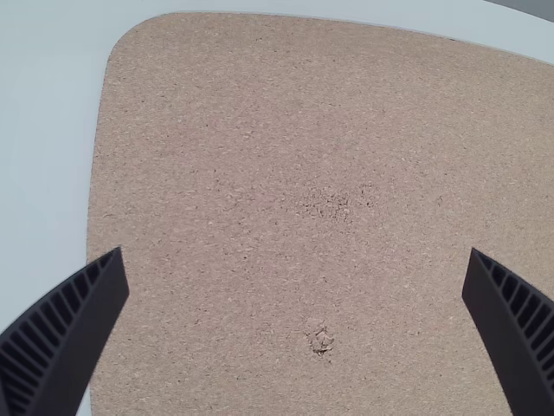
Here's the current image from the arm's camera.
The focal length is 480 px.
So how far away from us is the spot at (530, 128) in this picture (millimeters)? 285 mm.
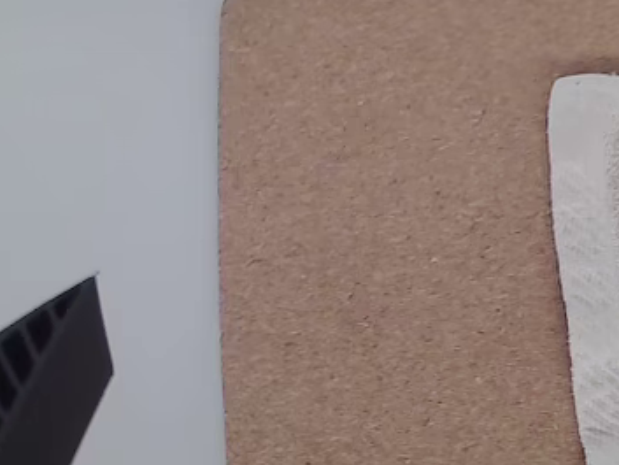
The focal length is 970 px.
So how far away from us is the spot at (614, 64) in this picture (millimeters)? 310 mm.
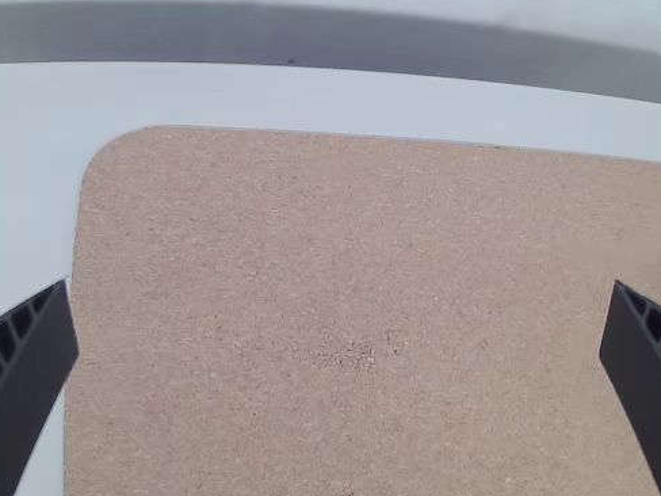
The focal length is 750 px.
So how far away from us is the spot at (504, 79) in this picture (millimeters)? 814 mm.
